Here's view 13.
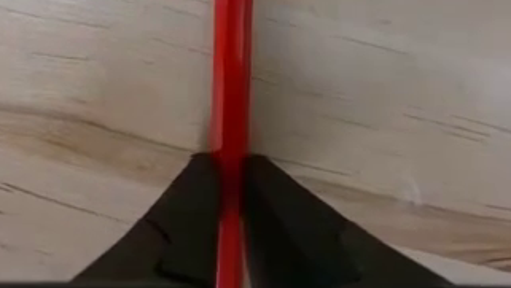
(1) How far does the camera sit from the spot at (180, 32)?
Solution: 10.3 centimetres
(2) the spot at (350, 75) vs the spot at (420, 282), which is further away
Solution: The spot at (350, 75)
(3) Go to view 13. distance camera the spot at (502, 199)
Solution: 11.9 centimetres
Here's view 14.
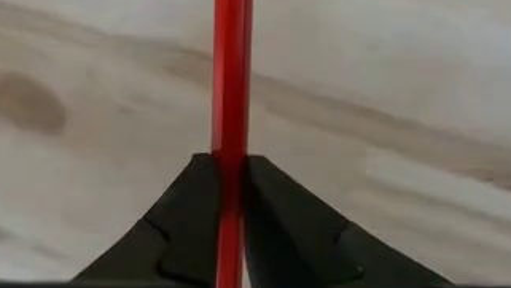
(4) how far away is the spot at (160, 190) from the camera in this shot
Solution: 16.8 centimetres
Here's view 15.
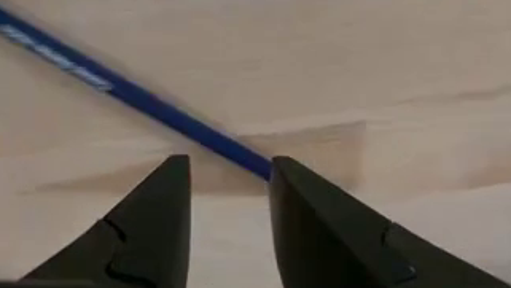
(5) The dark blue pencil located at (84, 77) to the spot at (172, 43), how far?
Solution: 2.9 centimetres
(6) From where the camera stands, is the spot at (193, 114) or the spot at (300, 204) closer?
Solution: The spot at (300, 204)
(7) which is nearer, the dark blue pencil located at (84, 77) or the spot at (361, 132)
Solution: The dark blue pencil located at (84, 77)
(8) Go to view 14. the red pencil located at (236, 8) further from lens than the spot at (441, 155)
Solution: Nope
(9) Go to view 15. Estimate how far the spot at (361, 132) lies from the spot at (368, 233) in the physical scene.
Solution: 11.8 centimetres
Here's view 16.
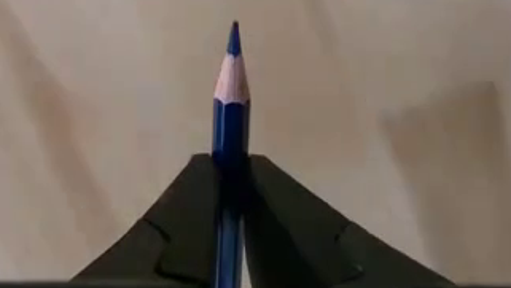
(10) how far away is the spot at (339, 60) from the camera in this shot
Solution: 13.8 centimetres
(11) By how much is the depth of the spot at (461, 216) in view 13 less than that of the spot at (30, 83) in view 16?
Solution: 2.4 centimetres
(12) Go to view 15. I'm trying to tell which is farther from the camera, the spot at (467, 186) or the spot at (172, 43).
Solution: The spot at (467, 186)
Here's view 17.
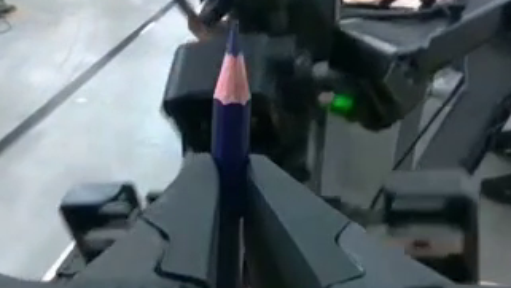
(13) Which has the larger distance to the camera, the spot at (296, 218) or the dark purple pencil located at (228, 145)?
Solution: The dark purple pencil located at (228, 145)
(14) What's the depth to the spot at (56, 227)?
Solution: 192.5 centimetres
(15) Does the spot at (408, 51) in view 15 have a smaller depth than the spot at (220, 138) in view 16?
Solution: Nope
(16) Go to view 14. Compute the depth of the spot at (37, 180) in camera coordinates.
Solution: 16.9 centimetres
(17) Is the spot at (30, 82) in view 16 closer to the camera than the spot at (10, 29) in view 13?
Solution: Nope
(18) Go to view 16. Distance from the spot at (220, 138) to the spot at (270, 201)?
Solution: 2.2 centimetres
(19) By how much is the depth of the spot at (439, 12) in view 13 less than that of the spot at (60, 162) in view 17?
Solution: 215.8 centimetres
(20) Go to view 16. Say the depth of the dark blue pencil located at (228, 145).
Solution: 10.0 centimetres
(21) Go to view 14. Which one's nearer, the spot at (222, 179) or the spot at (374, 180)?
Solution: The spot at (222, 179)
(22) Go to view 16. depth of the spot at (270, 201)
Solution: 8.3 centimetres
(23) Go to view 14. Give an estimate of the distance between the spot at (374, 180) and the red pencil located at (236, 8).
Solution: 8.8 centimetres
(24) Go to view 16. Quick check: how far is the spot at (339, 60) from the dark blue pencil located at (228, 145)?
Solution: 5.2 centimetres
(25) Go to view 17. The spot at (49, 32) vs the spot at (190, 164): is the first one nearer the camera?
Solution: Nope
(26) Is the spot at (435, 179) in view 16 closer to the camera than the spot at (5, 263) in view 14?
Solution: Yep
